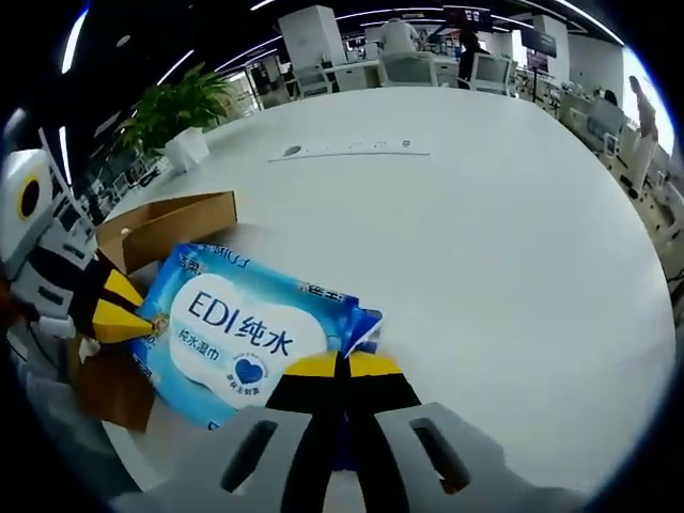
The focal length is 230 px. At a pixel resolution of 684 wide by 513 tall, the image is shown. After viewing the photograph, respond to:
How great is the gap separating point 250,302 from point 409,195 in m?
0.20

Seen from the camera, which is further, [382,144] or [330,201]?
[382,144]

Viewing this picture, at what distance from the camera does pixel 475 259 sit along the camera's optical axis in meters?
0.17

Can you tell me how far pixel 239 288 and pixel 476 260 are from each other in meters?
0.19

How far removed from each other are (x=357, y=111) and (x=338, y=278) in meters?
0.49

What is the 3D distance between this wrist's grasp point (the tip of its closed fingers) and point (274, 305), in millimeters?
59

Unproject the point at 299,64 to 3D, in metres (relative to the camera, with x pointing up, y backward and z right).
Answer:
(4.289, -3.713, -0.981)

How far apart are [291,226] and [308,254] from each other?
54 millimetres

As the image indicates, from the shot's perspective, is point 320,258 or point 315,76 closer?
point 320,258

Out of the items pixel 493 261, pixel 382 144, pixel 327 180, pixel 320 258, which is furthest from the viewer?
pixel 382 144

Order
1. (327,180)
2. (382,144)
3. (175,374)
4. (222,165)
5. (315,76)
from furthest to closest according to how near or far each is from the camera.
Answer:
(315,76) → (222,165) → (382,144) → (327,180) → (175,374)

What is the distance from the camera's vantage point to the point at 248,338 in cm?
11.9

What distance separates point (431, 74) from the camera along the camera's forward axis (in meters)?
1.22

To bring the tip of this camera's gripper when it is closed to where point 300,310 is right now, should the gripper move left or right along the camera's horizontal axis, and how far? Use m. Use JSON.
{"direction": "left", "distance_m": 0.037}

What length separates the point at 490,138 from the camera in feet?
0.98

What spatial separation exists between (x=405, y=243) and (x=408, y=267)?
27 mm

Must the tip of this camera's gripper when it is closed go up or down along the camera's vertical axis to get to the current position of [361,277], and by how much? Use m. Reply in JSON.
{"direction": "up", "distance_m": 0.036}

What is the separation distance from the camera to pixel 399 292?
170 millimetres

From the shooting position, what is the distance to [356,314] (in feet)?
0.42

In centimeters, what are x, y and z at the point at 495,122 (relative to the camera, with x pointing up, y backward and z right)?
(28.6, -34.6, 33.2)

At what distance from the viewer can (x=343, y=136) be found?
390mm

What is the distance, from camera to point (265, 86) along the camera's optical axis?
15.057 feet

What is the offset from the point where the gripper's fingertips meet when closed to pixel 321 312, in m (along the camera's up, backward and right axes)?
(0.019, -0.006, -0.025)

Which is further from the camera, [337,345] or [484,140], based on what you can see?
[484,140]

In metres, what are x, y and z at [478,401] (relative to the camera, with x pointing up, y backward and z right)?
(-0.096, -0.103, 0.088)

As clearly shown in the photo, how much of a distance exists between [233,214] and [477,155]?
348mm

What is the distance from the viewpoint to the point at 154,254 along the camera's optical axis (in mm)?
150
